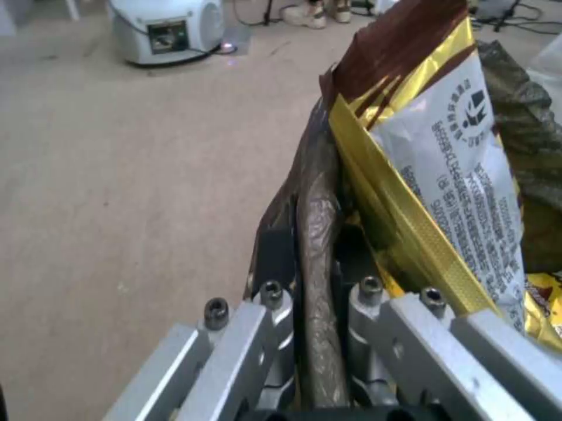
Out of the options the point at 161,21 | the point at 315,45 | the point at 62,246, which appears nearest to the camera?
the point at 62,246

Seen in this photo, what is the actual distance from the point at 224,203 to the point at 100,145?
48.6 centimetres

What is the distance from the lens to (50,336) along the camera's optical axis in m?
0.547

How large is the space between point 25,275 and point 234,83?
2.719 feet

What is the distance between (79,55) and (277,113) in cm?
104.4

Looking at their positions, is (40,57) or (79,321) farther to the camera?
(40,57)

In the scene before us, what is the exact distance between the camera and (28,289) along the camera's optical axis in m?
0.608

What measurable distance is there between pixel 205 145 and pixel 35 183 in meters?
0.479

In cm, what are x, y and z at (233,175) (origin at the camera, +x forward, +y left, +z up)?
(83.1, 13.5, 8.1)

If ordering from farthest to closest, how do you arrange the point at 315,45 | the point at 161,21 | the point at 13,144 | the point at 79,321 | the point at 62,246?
the point at 315,45, the point at 161,21, the point at 13,144, the point at 62,246, the point at 79,321

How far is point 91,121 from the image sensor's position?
3.310ft

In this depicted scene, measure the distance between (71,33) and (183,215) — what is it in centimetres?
140.3

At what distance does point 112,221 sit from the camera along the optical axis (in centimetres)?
72.5

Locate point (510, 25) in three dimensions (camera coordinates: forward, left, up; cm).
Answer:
(159.2, -128.4, 78.6)

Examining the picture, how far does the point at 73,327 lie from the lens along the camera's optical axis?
1.834ft

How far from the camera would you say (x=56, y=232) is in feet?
2.304

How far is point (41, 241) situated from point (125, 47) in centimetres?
80.0

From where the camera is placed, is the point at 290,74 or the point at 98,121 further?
the point at 290,74

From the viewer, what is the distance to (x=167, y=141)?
36.78 inches

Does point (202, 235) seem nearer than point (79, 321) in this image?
No

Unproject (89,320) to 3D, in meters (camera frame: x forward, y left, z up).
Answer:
(0.568, 0.380, -0.161)

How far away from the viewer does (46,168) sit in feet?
2.804

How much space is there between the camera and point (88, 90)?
1.148 metres
